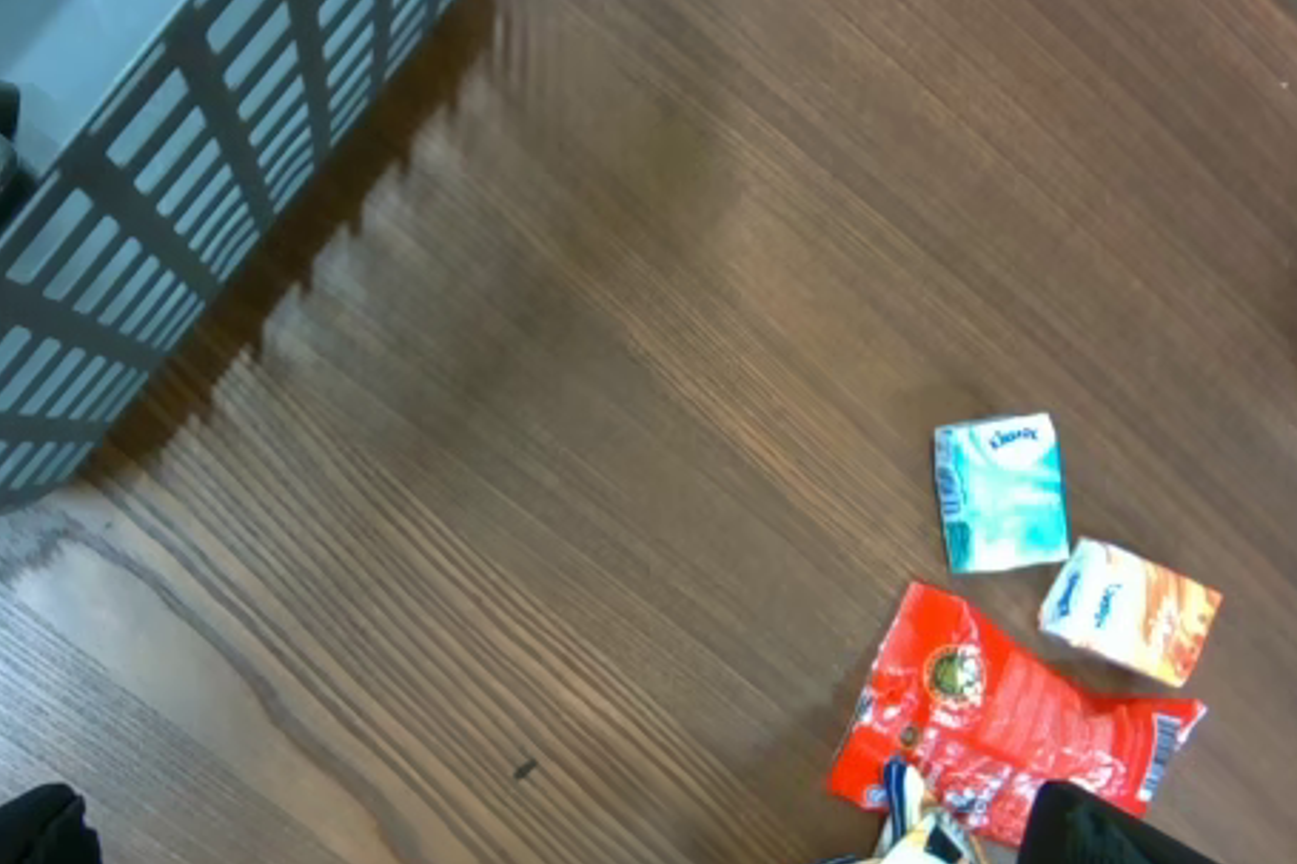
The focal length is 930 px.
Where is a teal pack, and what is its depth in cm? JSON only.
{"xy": [999, 474], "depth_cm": 44.4}
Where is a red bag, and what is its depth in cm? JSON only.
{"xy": [967, 708], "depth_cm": 45.0}
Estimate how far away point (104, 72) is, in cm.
18.7
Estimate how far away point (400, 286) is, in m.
0.44
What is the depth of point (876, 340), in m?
0.47
